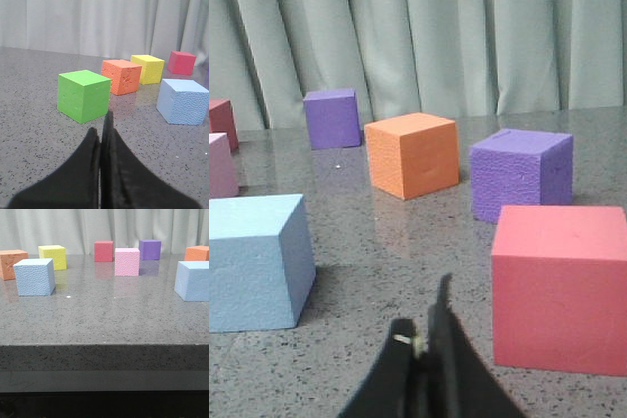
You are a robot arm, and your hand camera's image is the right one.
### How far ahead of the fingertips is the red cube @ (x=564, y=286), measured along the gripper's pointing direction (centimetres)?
about 11.8 centimetres

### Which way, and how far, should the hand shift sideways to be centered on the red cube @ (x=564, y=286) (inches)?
2.4 inches right

